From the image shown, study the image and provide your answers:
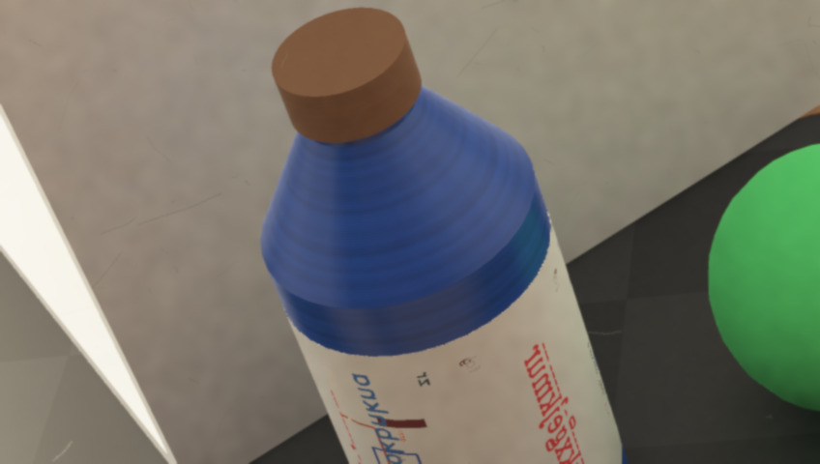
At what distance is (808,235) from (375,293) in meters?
0.110

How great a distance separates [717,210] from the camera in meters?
0.692

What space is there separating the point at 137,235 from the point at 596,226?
0.464 ft

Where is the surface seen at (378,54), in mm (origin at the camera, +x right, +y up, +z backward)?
(-7, 38, -529)

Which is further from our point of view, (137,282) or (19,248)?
(19,248)

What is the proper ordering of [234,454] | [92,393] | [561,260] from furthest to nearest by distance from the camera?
[92,393]
[234,454]
[561,260]

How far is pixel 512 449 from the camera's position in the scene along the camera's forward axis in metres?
0.572

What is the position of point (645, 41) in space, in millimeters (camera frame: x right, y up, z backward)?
(63, 51, -667)

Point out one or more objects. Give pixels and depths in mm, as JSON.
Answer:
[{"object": "bottle", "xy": [423, 266], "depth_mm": 537}]

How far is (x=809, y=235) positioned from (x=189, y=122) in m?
0.151

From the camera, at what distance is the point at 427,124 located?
0.540m

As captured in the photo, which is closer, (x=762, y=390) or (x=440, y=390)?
(x=440, y=390)

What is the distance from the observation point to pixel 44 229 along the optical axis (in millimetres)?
756

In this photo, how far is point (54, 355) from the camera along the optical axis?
0.724 m

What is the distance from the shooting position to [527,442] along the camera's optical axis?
1.879 ft

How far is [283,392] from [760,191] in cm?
14.4

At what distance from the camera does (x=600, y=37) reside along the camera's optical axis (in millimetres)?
659

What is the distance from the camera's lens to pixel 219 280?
0.633m
